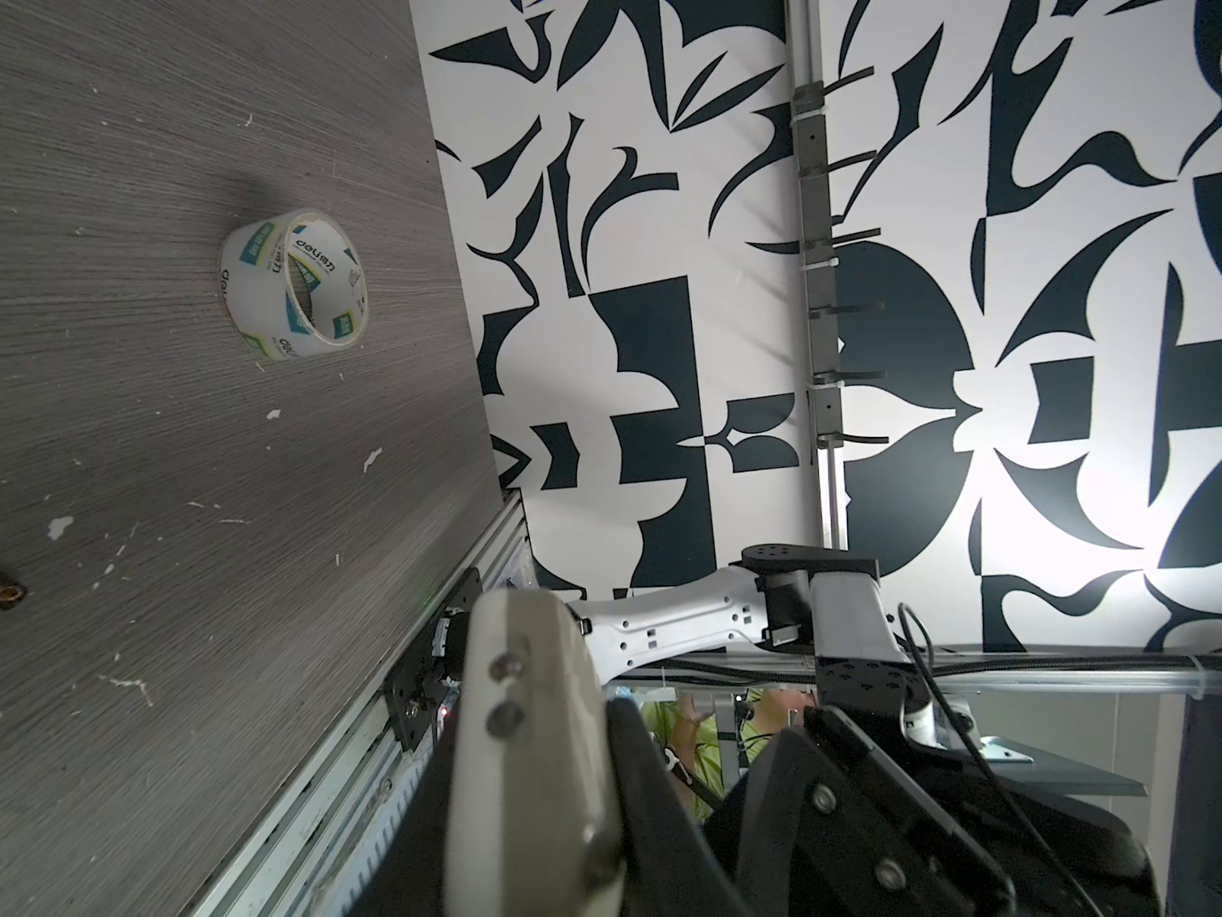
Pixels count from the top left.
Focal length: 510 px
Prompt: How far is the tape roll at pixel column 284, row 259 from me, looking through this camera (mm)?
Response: Maybe 305 millimeters.

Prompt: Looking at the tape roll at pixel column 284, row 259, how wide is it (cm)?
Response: Maybe 9.7 centimeters.

